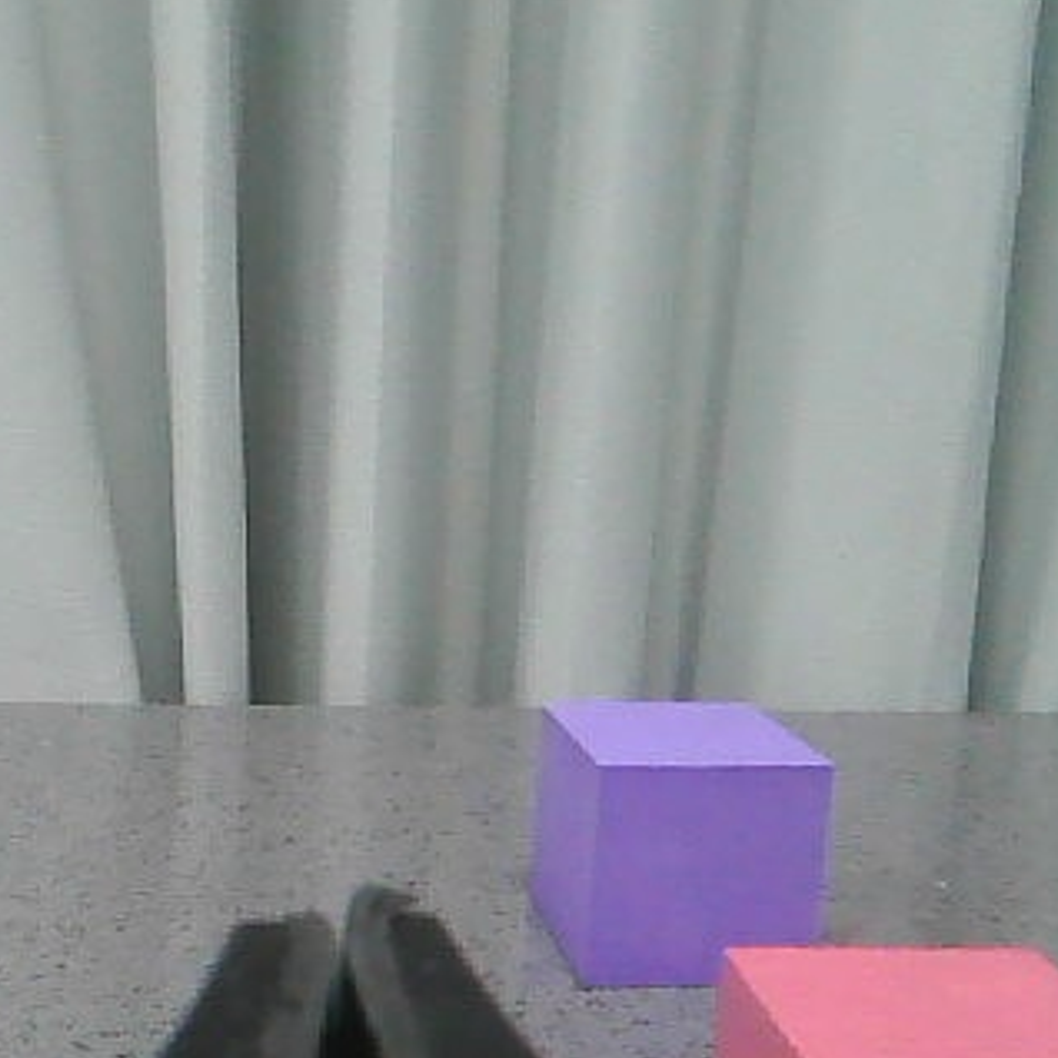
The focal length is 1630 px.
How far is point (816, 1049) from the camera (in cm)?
26.1
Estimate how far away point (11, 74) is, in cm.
61.4
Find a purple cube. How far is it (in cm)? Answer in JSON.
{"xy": [680, 810], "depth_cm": 40.8}
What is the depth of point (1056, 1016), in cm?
27.5
